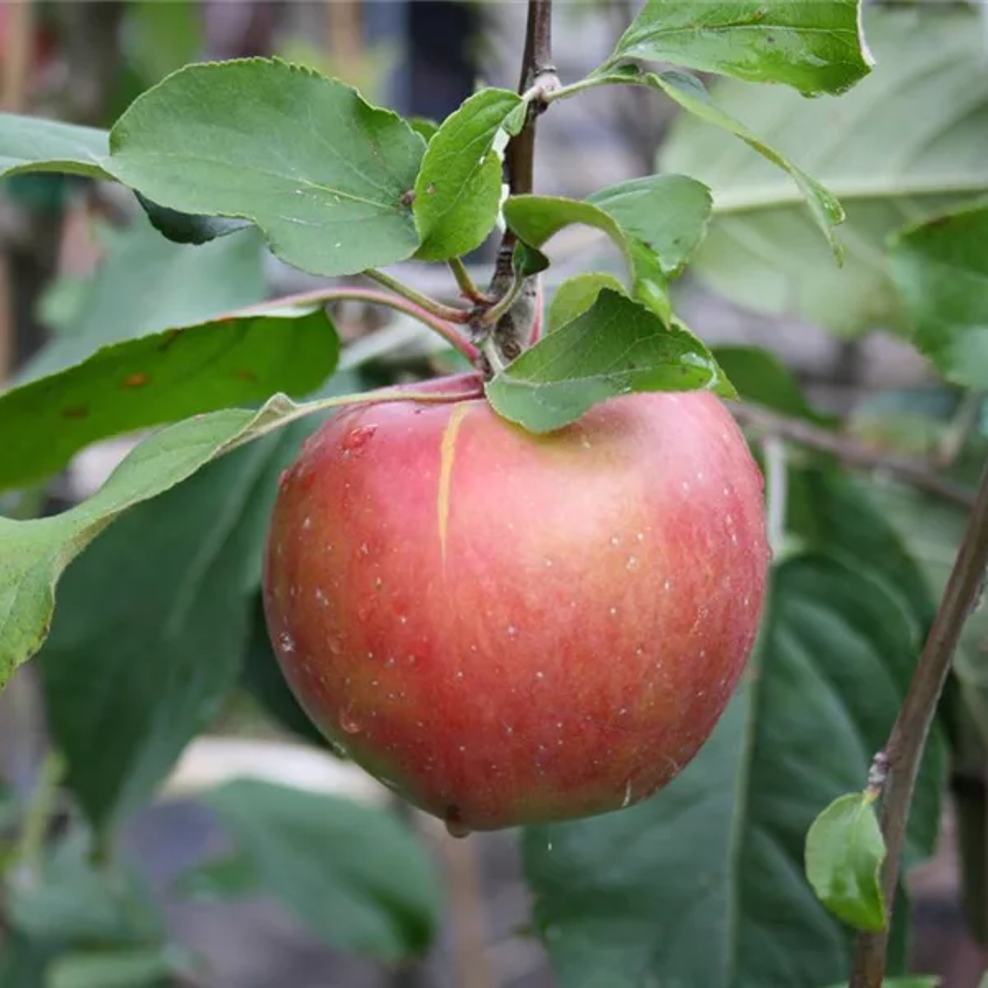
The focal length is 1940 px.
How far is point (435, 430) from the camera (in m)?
0.304
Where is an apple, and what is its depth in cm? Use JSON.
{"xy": [521, 600], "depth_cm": 29.3}
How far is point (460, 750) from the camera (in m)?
0.302
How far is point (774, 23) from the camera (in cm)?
29.5
